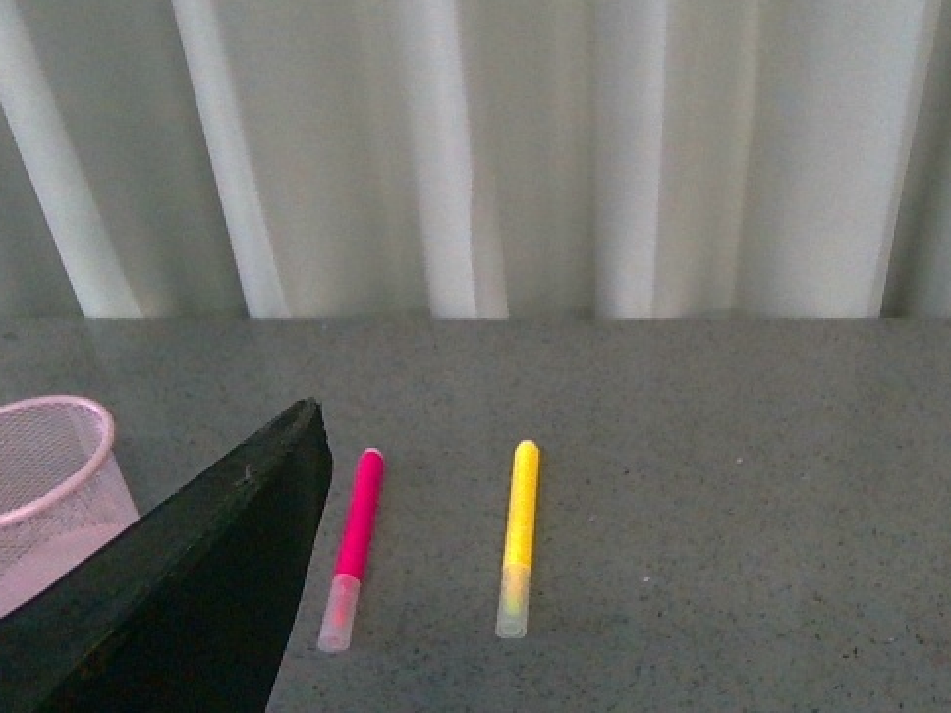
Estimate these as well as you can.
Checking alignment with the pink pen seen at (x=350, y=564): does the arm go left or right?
Left.
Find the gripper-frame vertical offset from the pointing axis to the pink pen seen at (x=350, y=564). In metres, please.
0.286 m down.
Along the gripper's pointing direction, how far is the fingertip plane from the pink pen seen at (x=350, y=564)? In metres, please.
0.201 m.
